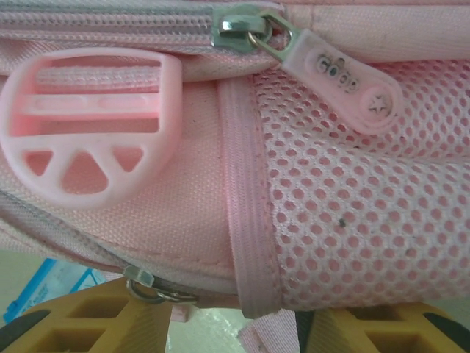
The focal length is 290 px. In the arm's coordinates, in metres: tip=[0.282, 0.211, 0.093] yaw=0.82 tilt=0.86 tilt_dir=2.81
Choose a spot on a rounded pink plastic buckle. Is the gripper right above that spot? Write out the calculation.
Rounded pink plastic buckle: at (89, 125)
Going straight down, the gripper lands at: (235, 279)
Error right in the image ≈ -0.011 m
Error up in the image ≈ 0.034 m
Image right, in the arm's axes = (cos(yaw), sin(yaw)) = (cos(0.82), sin(0.82)) = (0.682, 0.731)
Image up, in the arm's axes = (-sin(yaw), cos(yaw)) = (-0.731, 0.682)
Move = error right × image right + error up × image up = -0.011 × (0.682, 0.731) + 0.034 × (-0.731, 0.682) = (-0.032, 0.015) m
Goal = tip + move = (0.282, 0.211) + (-0.032, 0.015) = (0.250, 0.226) m
Distance to move = √((-0.032)² + 0.015²) = 0.035 m
Lined up (within 0.02 m)? 0.035 ≥ 0.02, so no
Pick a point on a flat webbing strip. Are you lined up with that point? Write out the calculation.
Flat webbing strip: at (250, 207)
Going straight down, the gripper lands at: (235, 279)
Error right in the image ≈ 0.018 m
Error up in the image ≈ 0.017 m
Image right, in the arm's axes = (cos(yaw), sin(yaw)) = (cos(0.82), sin(0.82)) = (0.682, 0.731)
Image up, in the arm's axes = (-sin(yaw), cos(yaw)) = (-0.731, 0.682)
Move = error right × image right + error up × image up = 0.018 × (0.682, 0.731) + 0.017 × (-0.731, 0.682) = (0.000, 0.025) m
Goal = tip + move = (0.282, 0.211) + (0.000, 0.025) = (0.282, 0.236) m
Distance to move = √(0.000² + 0.025²) = 0.025 m
Lined up (within 0.02 m)? 0.025 ≥ 0.02, so no
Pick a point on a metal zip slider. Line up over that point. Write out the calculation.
Metal zip slider: at (235, 26)
Going straight down, the gripper lands at: (235, 279)
Error right in the image ≈ 0.020 m
Error up in the image ≈ 0.057 m
Image right, in the arm's axes = (cos(yaw), sin(yaw)) = (cos(0.82), sin(0.82)) = (0.682, 0.731)
Image up, in the arm's axes = (-sin(yaw), cos(yaw)) = (-0.731, 0.682)
Move = error right × image right + error up × image up = 0.020 × (0.682, 0.731) + 0.057 × (-0.731, 0.682) = (-0.028, 0.053) m
Goal = tip + move = (0.282, 0.211) + (-0.028, 0.053) = (0.254, 0.264) m
Distance to move = √((-0.028)² + 0.053²) = 0.060 m
Already lined up (within 0.02 m)? 0.060 ≥ 0.02, so no
